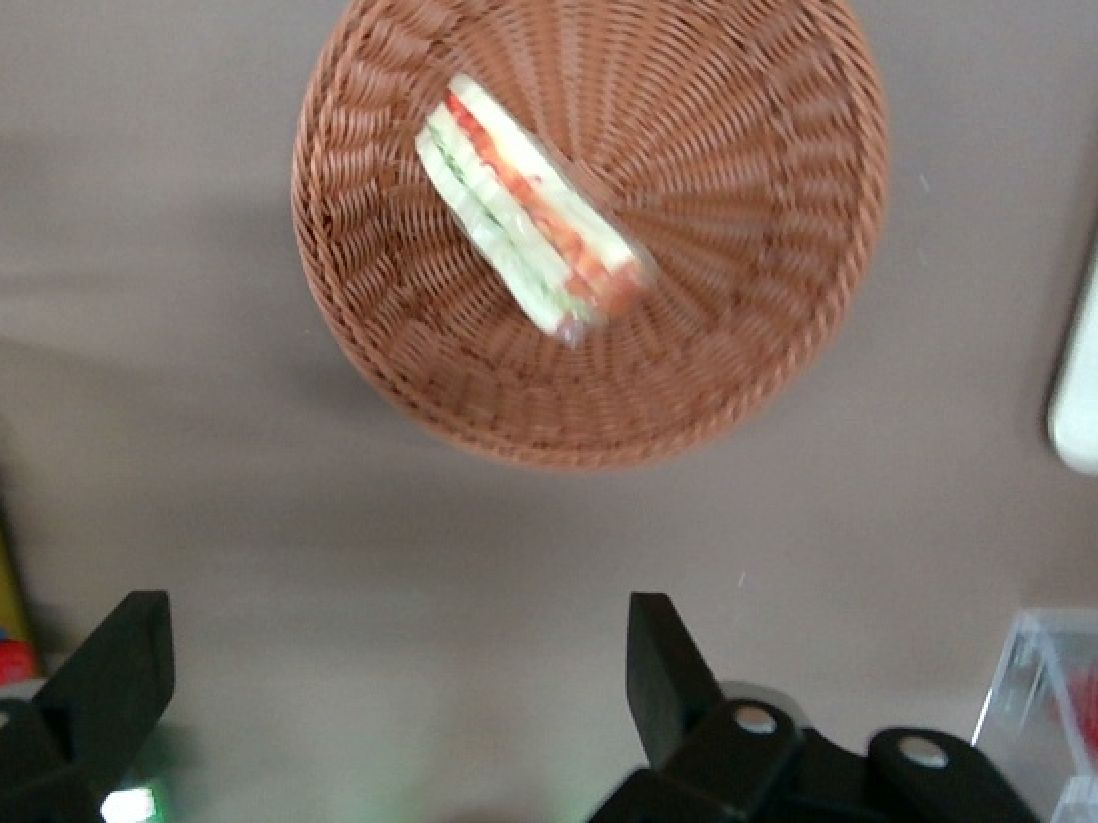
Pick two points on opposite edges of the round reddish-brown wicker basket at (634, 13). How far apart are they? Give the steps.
Real size ≈ 28.6 cm
Edges: (293, 169), (884, 169)
Size in pixels = 884 − 293 = 591 px
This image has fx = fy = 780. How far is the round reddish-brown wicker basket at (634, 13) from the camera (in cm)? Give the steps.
Distance = focal length × real size ÷ size in pixels = 780 × 28.6 ÷ 591 = 37.7 cm
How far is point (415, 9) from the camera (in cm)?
36.8
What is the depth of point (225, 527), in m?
0.513
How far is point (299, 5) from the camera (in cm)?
40.3
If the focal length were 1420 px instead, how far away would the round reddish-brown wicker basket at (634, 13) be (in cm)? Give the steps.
Distance = focal length × real size ÷ size in pixels = 1420 × 28.6 ÷ 591 = 68.7 cm
